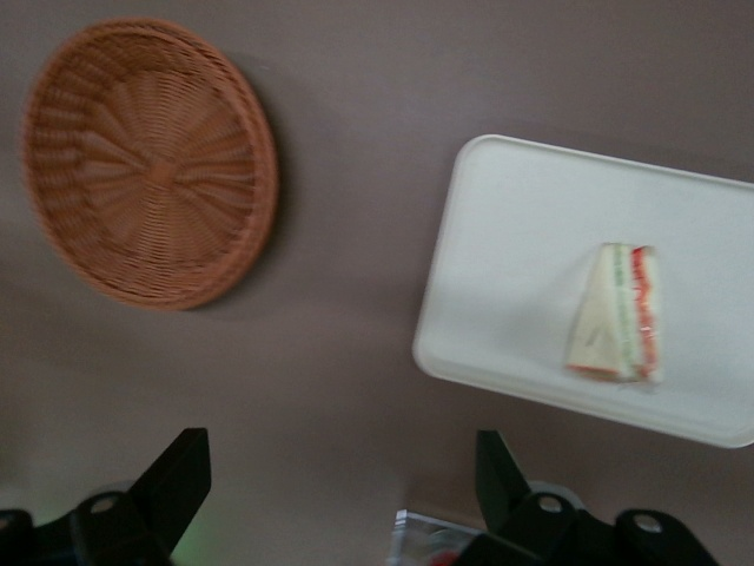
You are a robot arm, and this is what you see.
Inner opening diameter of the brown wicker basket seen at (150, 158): 27 centimeters
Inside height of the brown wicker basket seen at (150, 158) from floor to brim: 5 centimeters
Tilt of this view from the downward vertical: 15 deg
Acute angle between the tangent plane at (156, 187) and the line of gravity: 89 deg
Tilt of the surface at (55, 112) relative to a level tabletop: 57 deg
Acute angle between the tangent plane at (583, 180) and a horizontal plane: 0 deg
